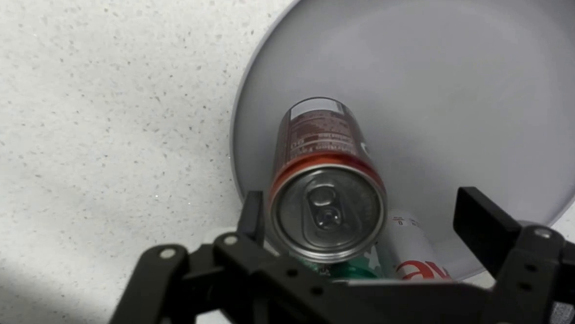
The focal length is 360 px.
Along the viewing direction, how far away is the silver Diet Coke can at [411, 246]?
25 centimetres

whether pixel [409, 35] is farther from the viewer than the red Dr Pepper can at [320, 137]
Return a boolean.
true

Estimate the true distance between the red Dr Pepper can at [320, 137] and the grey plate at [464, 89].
13 centimetres

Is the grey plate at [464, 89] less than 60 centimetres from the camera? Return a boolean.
true

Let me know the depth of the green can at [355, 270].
19 centimetres

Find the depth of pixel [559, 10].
22 centimetres

